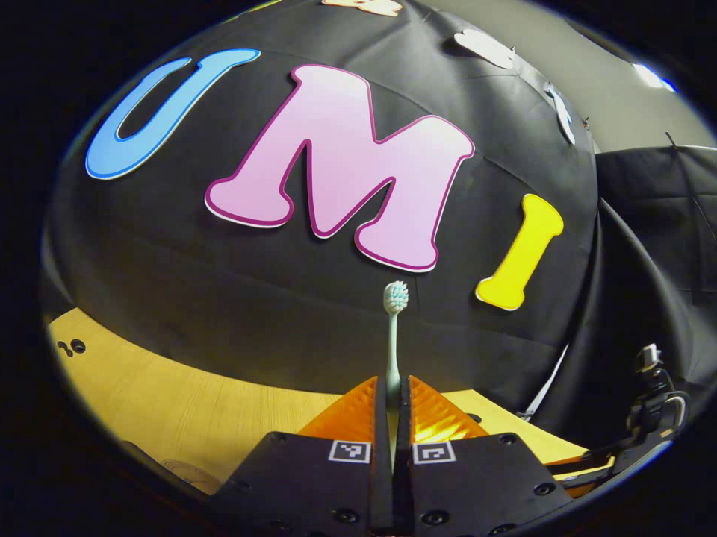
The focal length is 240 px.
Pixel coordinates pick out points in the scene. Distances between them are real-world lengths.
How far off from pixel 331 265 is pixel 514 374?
25.52 inches

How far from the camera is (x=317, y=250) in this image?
341 millimetres

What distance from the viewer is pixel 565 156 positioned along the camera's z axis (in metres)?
0.437

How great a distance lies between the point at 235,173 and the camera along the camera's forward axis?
0.275m

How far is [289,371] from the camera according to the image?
37.4 cm

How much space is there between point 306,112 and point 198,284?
32.2 cm

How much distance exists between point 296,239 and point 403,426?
297 millimetres

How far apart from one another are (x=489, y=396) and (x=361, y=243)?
25.36 inches

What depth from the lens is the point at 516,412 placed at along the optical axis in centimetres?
54.2

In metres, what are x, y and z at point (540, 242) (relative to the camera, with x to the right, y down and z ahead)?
(0.432, -0.077, 0.450)

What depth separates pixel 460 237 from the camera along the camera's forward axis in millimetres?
399

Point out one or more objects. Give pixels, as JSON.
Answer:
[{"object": "toothbrush", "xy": [393, 328]}]

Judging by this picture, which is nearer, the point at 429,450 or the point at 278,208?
the point at 429,450

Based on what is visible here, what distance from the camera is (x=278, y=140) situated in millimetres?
277

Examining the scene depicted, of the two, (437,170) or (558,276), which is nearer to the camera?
(437,170)

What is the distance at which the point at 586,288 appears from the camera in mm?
526

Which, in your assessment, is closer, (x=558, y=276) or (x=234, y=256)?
(x=234, y=256)

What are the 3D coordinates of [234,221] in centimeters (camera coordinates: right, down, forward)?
(-17.4, -7.3, 29.4)
